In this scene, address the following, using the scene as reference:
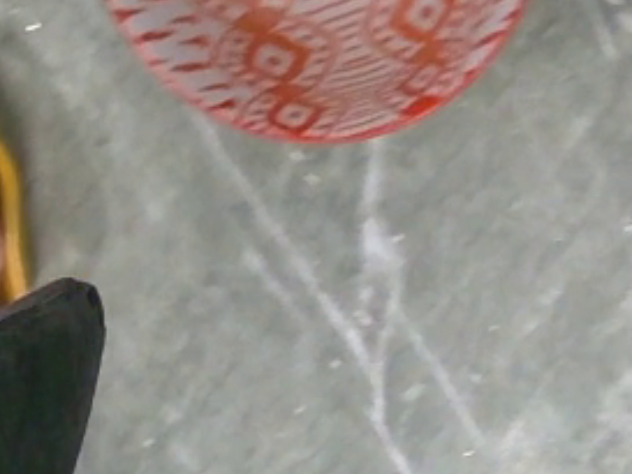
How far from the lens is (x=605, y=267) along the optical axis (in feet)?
1.08

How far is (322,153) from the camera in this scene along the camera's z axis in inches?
13.25

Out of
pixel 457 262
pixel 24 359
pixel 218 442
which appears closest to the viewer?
pixel 24 359

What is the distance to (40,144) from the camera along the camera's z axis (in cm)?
35.4

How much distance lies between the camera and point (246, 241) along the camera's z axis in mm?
351

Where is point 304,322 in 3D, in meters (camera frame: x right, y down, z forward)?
(-0.003, 0.030, 0.356)

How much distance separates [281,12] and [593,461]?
19.1 centimetres

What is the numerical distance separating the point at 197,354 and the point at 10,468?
0.25 m

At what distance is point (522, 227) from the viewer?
0.33m

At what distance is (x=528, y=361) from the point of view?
0.34 m

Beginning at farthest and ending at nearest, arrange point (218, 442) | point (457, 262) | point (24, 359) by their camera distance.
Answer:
point (218, 442) > point (457, 262) > point (24, 359)

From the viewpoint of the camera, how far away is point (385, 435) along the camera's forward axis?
1.193ft

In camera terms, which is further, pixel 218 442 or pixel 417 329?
pixel 218 442

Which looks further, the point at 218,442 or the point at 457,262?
the point at 218,442

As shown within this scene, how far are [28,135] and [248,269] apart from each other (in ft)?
0.29

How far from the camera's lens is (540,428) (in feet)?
1.16

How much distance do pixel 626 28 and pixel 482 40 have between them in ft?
0.27

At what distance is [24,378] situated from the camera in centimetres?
12.5

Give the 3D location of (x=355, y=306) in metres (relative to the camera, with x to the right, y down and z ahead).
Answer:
(0.015, 0.024, 0.351)

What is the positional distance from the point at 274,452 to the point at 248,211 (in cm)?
9.1

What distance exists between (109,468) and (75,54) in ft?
0.51

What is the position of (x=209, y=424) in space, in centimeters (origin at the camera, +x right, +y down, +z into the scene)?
(-3.8, 6.8, 37.5)
